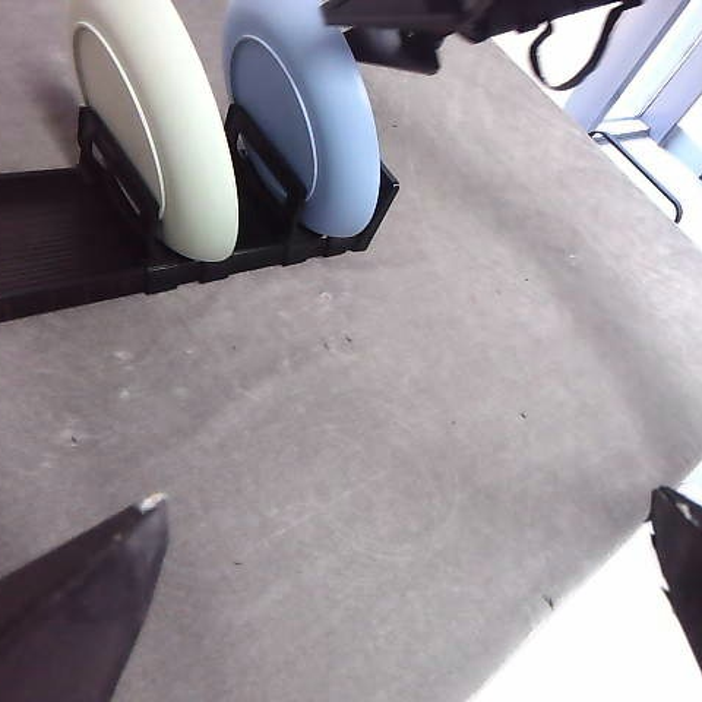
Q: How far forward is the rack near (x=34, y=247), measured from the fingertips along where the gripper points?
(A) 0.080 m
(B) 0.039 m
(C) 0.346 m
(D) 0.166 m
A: (C) 0.346 m
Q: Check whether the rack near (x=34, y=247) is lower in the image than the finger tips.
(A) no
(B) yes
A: (A) no
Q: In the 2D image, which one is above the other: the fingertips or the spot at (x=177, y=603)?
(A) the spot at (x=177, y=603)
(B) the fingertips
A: (B) the fingertips
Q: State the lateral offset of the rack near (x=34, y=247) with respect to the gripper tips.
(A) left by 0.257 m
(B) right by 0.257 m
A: (A) left by 0.257 m
